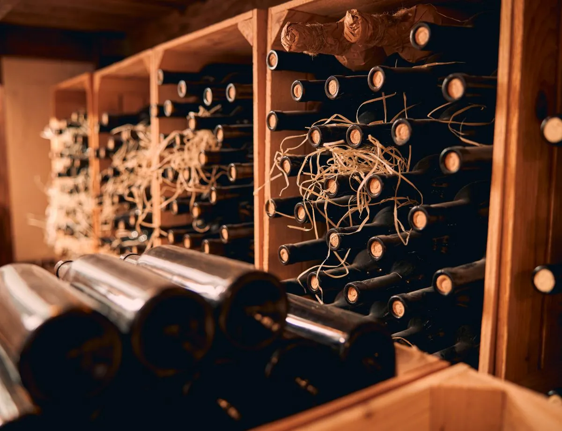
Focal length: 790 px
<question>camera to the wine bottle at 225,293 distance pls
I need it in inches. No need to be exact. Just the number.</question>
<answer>31</answer>
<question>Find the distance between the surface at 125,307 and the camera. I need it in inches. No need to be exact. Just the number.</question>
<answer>30</answer>
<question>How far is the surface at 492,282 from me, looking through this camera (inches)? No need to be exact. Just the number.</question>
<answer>36</answer>
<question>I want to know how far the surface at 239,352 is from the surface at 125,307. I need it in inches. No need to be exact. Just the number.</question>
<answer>5</answer>
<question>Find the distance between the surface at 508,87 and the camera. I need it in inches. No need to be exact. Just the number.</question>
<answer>36</answer>
